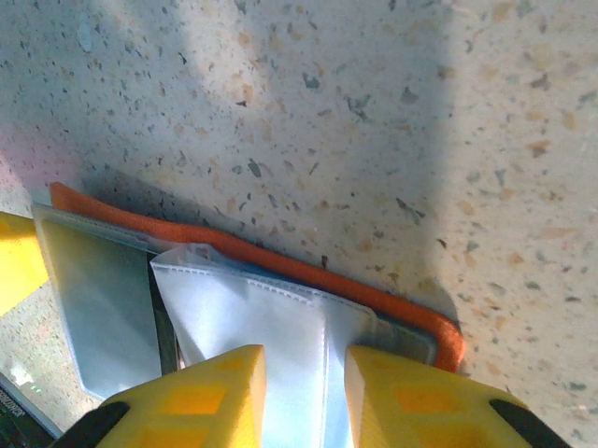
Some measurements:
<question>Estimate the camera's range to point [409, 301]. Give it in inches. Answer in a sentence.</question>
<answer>The image puts point [409, 301] at a depth of 3 inches.</answer>
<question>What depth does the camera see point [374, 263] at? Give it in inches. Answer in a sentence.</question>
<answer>Point [374, 263] sits 3 inches from the camera.</answer>
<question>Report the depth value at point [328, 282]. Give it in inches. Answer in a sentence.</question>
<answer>The distance from the camera to point [328, 282] is 4 inches.</answer>
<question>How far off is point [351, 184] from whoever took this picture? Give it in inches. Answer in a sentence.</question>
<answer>The camera sees point [351, 184] at a depth of 3 inches.</answer>
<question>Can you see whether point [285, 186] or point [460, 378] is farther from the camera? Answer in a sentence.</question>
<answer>Between point [460, 378] and point [285, 186], the one that lies farther from the camera is point [285, 186].</answer>
